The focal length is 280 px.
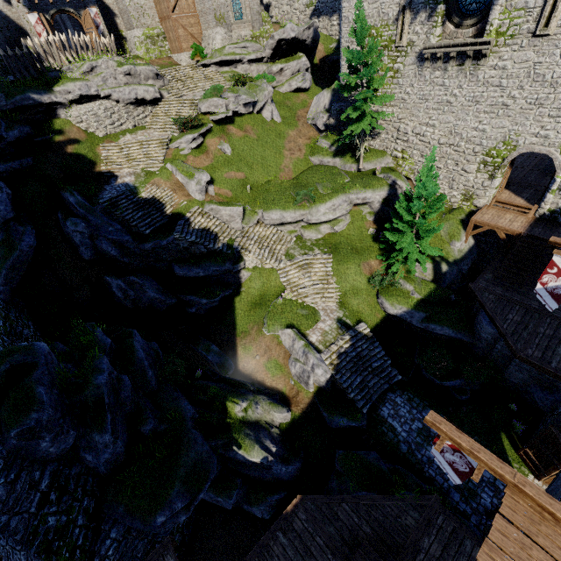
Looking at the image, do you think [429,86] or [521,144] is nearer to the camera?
[521,144]

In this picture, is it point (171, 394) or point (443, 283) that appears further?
point (443, 283)

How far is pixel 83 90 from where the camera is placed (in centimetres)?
2209

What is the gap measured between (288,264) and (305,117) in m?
18.0

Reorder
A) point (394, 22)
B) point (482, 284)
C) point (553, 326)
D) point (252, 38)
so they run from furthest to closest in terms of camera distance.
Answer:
point (252, 38) → point (394, 22) → point (482, 284) → point (553, 326)

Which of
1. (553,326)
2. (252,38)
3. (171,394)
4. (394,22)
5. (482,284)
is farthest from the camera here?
(252,38)

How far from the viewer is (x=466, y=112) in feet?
64.7

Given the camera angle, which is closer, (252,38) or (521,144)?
(521,144)

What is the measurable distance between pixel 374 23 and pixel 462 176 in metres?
13.3

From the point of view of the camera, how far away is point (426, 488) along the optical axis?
13.5 metres

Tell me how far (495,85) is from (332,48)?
82.1 feet

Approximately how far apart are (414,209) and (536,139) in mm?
9097

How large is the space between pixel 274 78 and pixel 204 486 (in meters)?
34.7

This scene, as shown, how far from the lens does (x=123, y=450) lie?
11336mm

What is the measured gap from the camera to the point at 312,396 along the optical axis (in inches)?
684

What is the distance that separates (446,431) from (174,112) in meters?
29.7

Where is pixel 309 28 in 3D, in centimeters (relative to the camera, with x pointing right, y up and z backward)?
(306, 2624, -2920)

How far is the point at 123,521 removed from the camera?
10.7 m

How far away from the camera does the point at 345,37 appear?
23.0 metres

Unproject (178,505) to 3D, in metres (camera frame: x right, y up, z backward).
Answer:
(-3.99, -8.79, -10.96)

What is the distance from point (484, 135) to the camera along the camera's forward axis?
19.7 meters

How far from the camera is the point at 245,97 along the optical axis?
25344 mm

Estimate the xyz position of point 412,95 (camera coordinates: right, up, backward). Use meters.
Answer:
(10.19, 14.31, -21.66)
